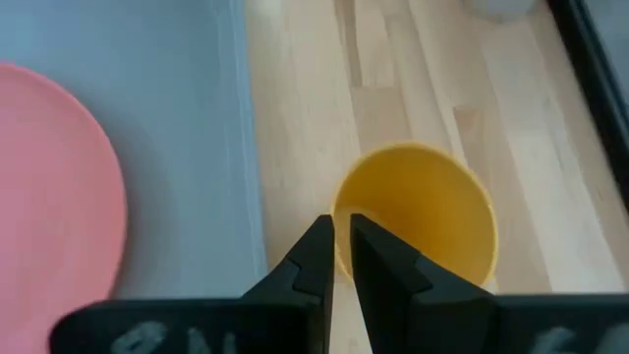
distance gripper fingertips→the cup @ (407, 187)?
about 7.8 centimeters
